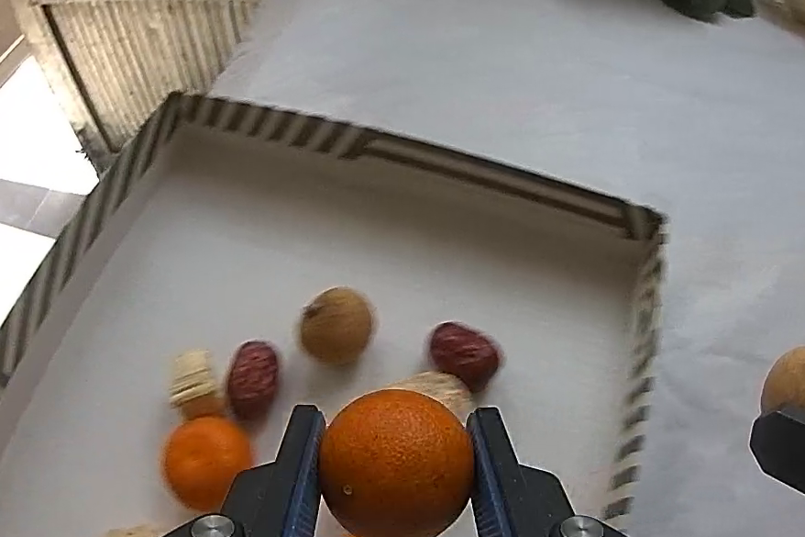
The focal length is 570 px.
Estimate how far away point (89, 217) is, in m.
0.208
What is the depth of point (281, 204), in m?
0.242
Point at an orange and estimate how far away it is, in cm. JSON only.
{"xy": [391, 455], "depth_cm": 9.8}
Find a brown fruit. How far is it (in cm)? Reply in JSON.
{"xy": [336, 327], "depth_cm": 19.0}
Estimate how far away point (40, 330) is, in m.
0.195
